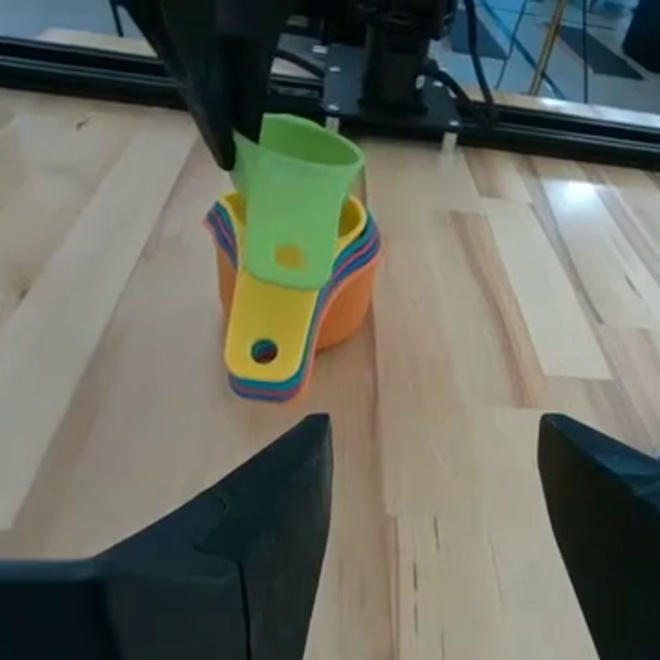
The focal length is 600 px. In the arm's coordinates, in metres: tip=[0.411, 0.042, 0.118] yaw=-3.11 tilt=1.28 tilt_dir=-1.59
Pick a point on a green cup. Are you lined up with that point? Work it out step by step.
Green cup: at (296, 171)
Spot straight below the gripper: below the image
Offset right in the image: about -0.045 m
Offset up in the image: about 0.153 m
Image right, in the arm's axes = (cos(yaw), sin(yaw)) = (cos(-3.11), sin(-3.11)) = (-1.000, -0.032)
Image up, in the arm's axes = (-sin(yaw), cos(yaw)) = (0.032, -1.000)
Move = offset right * image right + offset up * image up = -0.045 * (-1.000, -0.032) + 0.153 * (0.032, -1.000) = (0.050, -0.152) m
Target = tip + move = (0.411, 0.042) + (0.050, -0.152) = (0.461, -0.110) m
Length of the move = sqrt(0.050^2 + (-0.152)^2) = 0.160 m
Lined up (within 0.02 m)? 0.160 >= 0.02, so no
